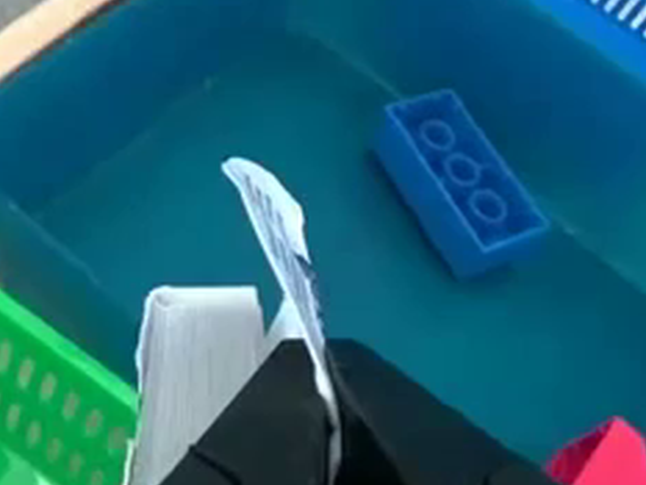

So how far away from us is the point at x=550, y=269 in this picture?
The point at x=550, y=269 sits about 13.3 inches away.
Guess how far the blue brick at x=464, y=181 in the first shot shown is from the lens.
The depth is 12.7 inches.
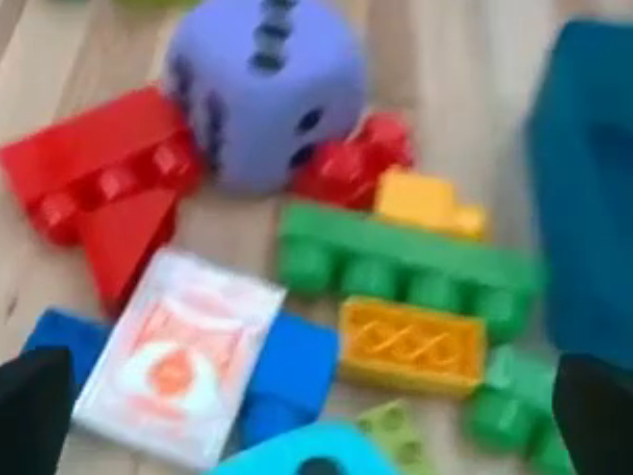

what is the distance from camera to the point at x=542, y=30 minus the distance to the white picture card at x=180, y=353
The point at x=542, y=30 sits 7.2 inches further back.
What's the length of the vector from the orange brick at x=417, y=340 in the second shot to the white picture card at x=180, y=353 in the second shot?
~4.3 inches
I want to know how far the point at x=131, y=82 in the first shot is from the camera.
11.2 inches or so.
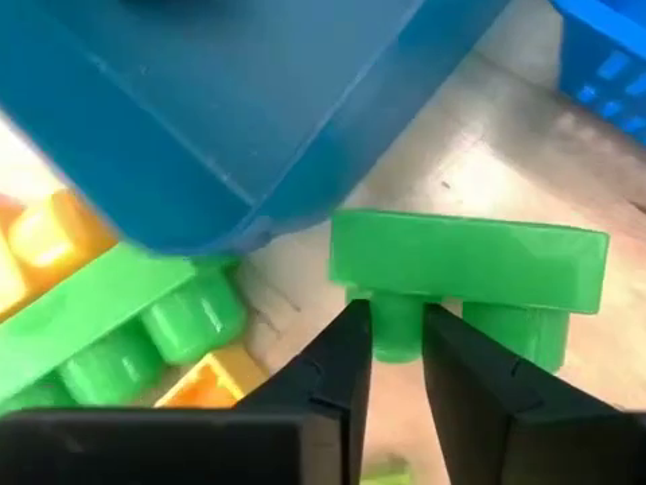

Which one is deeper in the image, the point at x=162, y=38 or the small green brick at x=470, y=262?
The point at x=162, y=38 is the farther one.
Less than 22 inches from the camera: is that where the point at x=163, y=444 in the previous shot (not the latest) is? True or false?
True.
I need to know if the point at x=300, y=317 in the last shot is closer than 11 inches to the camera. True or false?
True.
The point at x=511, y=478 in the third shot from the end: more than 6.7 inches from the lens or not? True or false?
False.
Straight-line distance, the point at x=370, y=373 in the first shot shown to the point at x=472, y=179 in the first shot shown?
Roughly 9.1 inches.
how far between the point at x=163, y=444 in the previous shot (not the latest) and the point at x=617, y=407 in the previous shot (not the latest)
approx 8.7 inches
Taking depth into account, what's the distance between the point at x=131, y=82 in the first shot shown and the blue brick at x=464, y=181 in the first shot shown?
Estimated: 4.8 inches.
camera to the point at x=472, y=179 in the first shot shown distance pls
12.6 inches or so.
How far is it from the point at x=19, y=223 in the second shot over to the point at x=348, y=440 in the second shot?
Approximately 8.5 inches.
